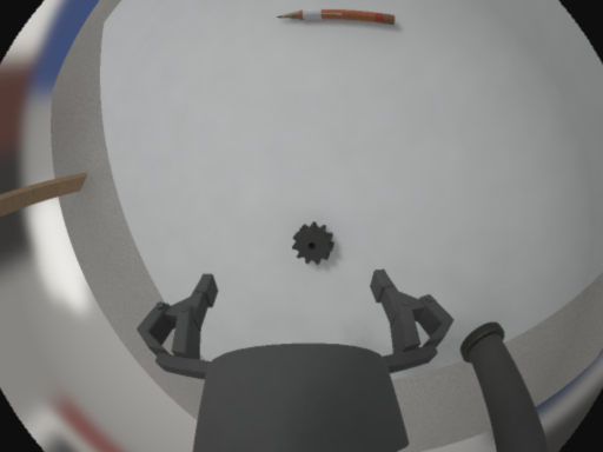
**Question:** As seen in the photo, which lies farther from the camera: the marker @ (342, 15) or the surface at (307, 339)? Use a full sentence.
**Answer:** Of the marker @ (342, 15) and the surface at (307, 339), the one farther from the camera is the surface at (307, 339).

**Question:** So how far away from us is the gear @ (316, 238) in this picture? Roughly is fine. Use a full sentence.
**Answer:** In camera coordinates, the gear @ (316, 238) has a depth of 0.24 meters.

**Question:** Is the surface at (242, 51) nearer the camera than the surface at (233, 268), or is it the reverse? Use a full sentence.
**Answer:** The surface at (242, 51) and the surface at (233, 268) differ in depth, and the closer of them is the surface at (242, 51).

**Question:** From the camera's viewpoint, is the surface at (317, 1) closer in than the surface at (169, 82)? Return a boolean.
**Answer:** True

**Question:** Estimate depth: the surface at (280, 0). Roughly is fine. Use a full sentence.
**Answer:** The estimated depth of the surface at (280, 0) from the camera is 0.17 meters.

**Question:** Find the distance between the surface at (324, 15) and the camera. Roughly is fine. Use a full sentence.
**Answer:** The surface at (324, 15) appears at a camera distance of 0.17 meters.

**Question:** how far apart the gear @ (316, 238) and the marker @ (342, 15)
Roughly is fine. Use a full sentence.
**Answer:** A string stretched from the gear @ (316, 238) to the marker @ (342, 15) would measure 0.28 meters.

